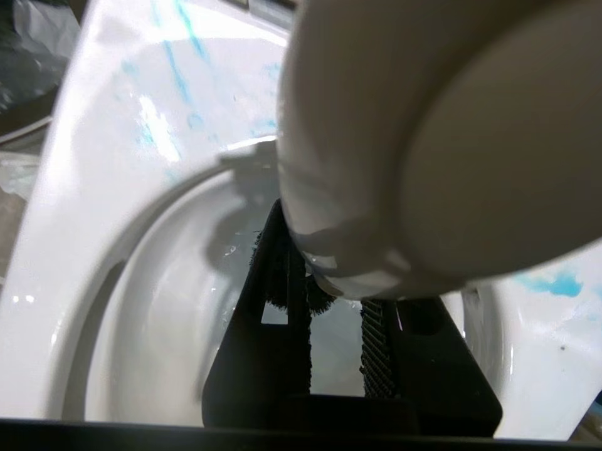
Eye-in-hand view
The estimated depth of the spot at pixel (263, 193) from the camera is 325mm.
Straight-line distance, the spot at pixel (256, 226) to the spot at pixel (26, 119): 217mm.
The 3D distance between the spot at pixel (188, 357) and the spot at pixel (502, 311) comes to 279mm.
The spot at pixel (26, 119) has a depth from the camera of 335mm.
